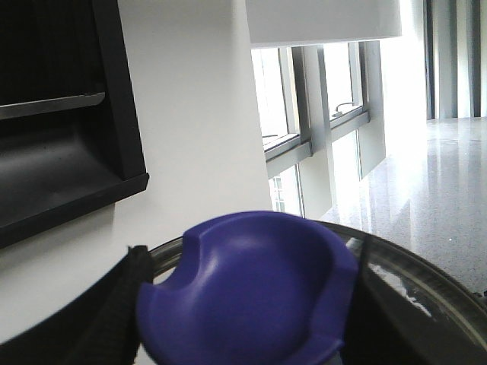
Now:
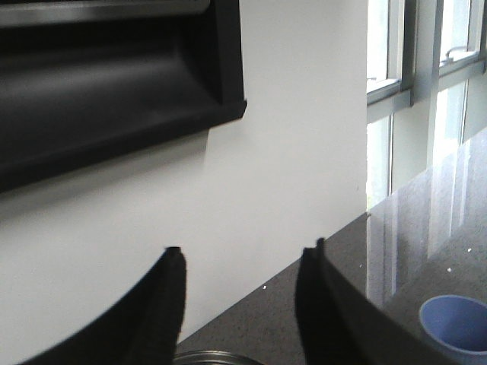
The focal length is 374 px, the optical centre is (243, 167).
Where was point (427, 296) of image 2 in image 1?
hidden
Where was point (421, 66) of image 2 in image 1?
[315, 121]
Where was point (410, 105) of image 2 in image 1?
[311, 154]
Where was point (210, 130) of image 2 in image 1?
[116, 203]
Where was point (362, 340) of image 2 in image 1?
on the gripper
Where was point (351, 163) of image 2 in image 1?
hidden
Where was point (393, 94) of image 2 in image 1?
[295, 146]
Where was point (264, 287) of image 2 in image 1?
hidden
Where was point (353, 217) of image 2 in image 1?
hidden
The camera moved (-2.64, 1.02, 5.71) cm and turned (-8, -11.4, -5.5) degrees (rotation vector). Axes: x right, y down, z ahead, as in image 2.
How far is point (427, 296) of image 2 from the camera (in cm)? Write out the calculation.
Same point in image 1: hidden, so can't triangulate
Depth by eye ≈ 57.2 cm
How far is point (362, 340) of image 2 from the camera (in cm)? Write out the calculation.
Same point in image 1: it moves with the camera, so can't triangulate
Depth by eye ≈ 6.8 cm
